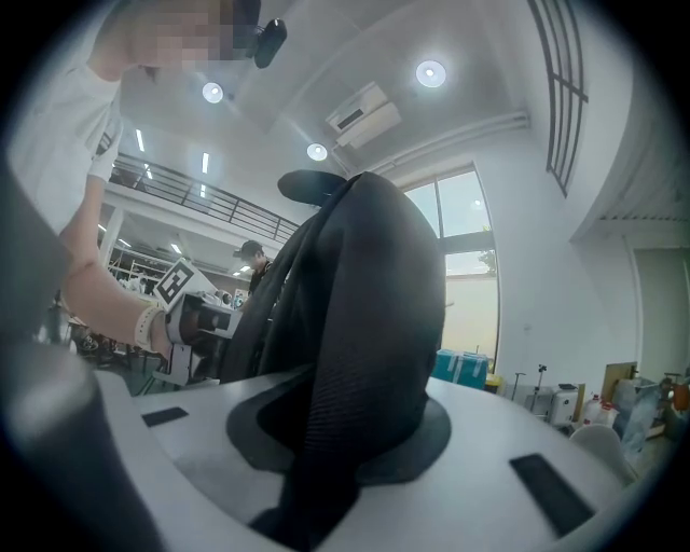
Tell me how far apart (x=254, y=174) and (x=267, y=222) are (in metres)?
1.476

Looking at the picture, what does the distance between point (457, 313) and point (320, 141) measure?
4.910 meters

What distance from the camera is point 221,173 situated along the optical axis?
10.445 ft

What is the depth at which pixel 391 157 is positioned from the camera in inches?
120.93

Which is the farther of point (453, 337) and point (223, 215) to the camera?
point (223, 215)

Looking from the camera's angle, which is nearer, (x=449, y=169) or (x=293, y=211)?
(x=449, y=169)

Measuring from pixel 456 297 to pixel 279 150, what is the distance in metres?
5.574

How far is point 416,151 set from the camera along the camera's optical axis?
2808 millimetres

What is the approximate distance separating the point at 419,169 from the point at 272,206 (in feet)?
12.845

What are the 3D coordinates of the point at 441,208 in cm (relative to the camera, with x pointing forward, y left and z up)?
(283.7, -191.3, 142.1)

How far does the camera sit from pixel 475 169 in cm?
228.6

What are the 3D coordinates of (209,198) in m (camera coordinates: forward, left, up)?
(3.189, 3.478, 2.063)

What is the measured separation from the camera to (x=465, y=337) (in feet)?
7.019

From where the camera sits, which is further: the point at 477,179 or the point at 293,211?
the point at 293,211

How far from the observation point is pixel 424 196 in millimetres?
3174

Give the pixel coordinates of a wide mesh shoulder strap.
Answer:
[346,431]

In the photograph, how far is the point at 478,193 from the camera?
7.679ft

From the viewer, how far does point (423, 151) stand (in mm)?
2747
